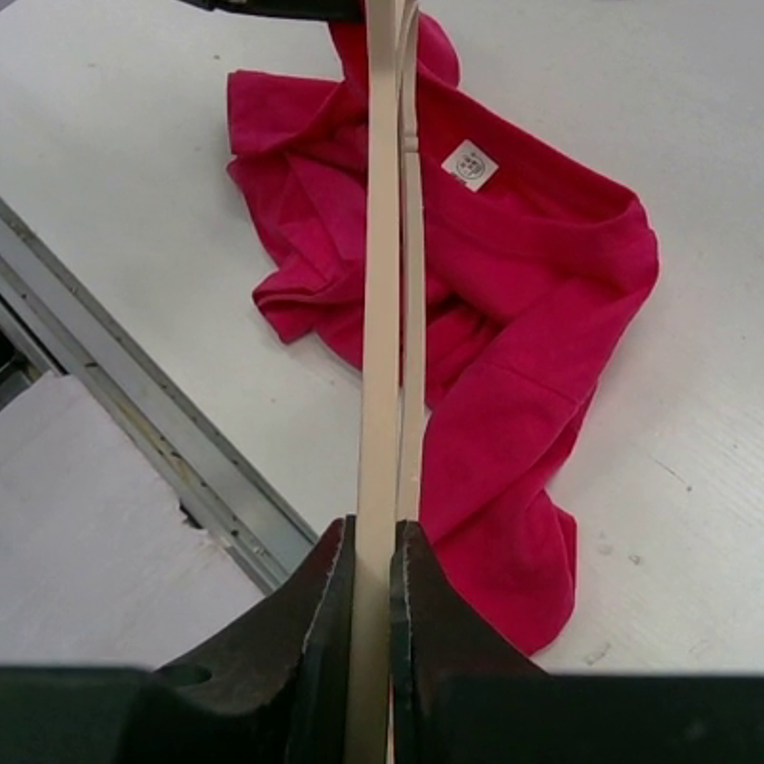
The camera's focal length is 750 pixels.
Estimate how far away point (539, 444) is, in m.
0.383
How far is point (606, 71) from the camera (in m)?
0.528
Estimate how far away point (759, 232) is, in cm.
44.8
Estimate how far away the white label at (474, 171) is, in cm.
42.4
